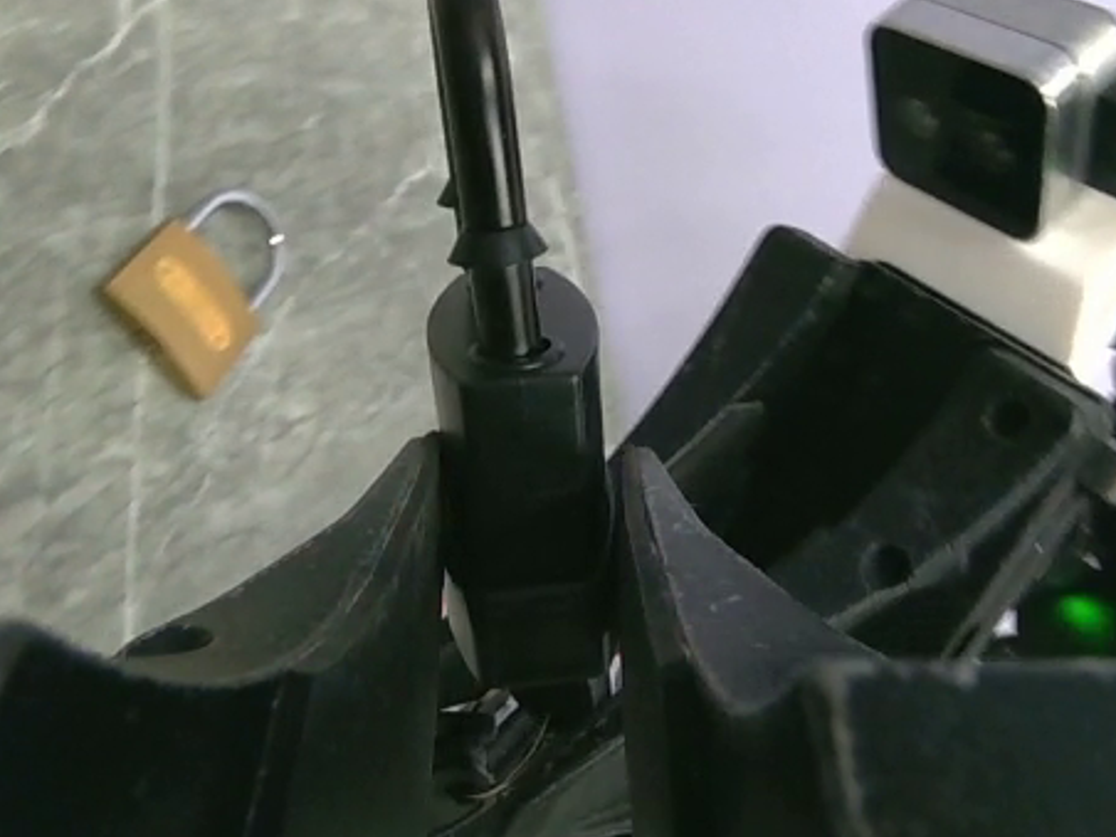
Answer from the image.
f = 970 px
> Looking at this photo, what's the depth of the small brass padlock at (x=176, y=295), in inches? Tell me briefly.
The small brass padlock at (x=176, y=295) is at a depth of 16.5in.
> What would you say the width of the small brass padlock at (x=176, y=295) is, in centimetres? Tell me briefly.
The breadth of the small brass padlock at (x=176, y=295) is about 6.3cm.
